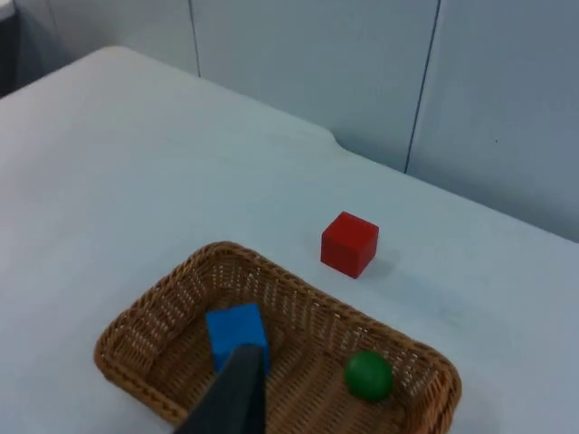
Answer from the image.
If rows were numbered upward starting from the bottom edge, which of the green ball or the red cube @ x=350, y=239 would be in a lower-numbered row? -> the green ball
If a robot used the blue block @ x=236, y=325's position as its estimate of where the red cube @ x=350, y=239 is, which way would that estimate be off in the image, left or right? -> left
Ranked by vertical place in the image, with rank 1 nearest the top edge, which of the red cube @ x=350, y=239 or the blue block @ x=236, y=325 has the higher-numbered rank? -> the blue block
If the green ball and the blue block @ x=236, y=325 swapped places, on which side of the blue block @ x=236, y=325 would the green ball then be in the image, right or left? -> left
